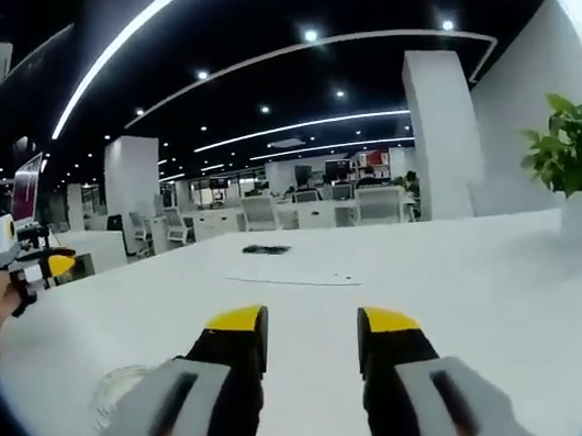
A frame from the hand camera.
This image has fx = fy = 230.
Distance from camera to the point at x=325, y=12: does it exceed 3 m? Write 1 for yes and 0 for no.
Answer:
0
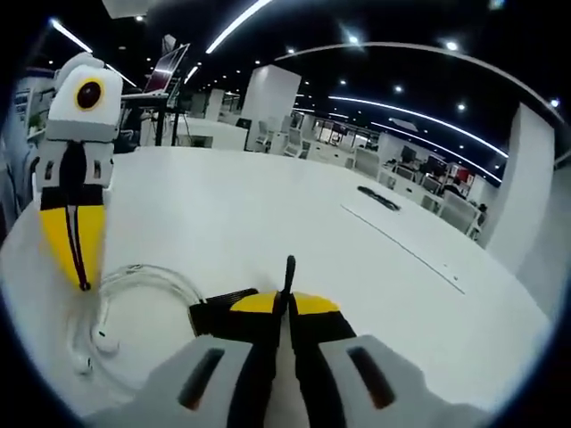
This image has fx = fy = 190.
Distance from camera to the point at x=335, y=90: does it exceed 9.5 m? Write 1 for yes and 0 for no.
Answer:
0
